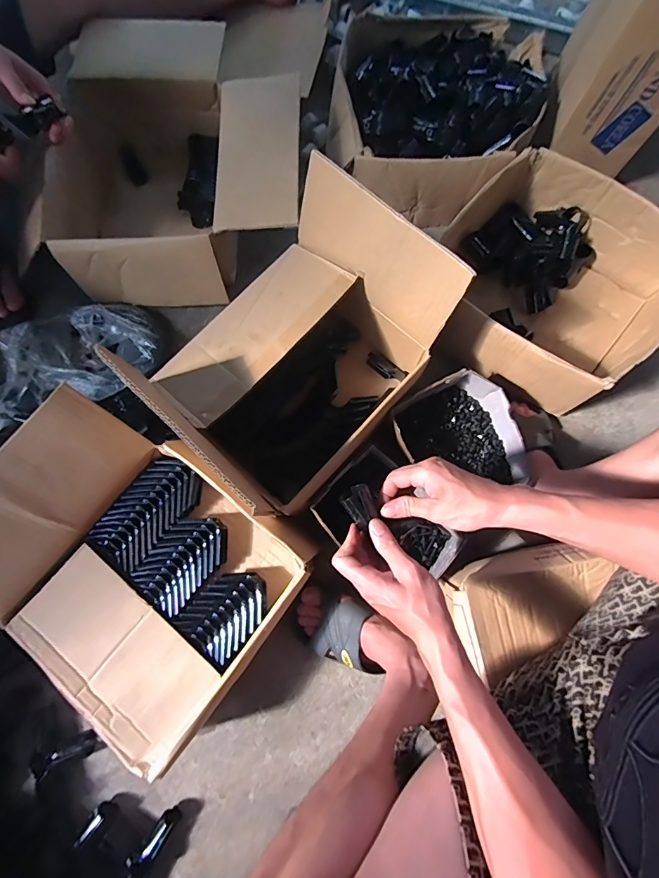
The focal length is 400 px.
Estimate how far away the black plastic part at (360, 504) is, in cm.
45.0
